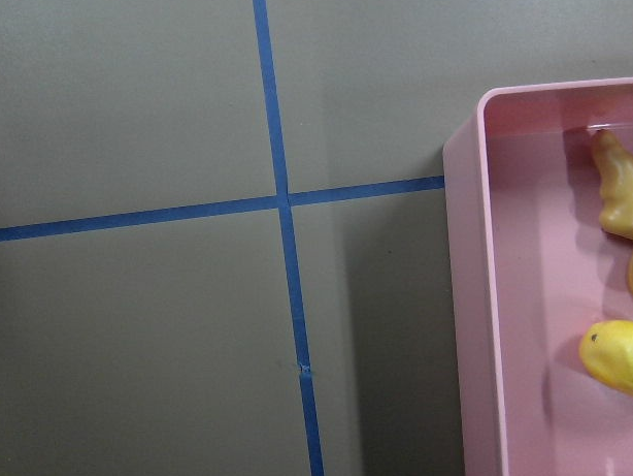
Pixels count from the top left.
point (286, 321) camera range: 0.379 m.
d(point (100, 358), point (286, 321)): 0.148 m.
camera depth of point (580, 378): 0.382 m.
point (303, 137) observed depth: 0.376 m.
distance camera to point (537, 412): 0.382 m.
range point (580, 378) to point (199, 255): 0.320 m.
